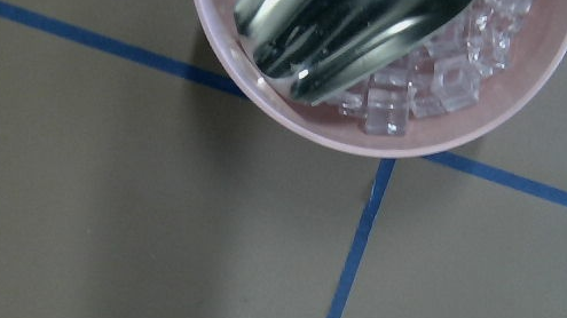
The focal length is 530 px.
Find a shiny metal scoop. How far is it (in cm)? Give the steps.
Pixel: (337, 4)
Edge pixels: (235, 18), (451, 18)
Size in pixels = 451 - 235 = 216 px
Real size ≈ 11.6 cm
Depth = focal length × real size / size in pixels = 530 × 11.6 / 216 = 28.5 cm
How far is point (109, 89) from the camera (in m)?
0.355
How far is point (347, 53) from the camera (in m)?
0.289
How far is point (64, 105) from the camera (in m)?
0.354
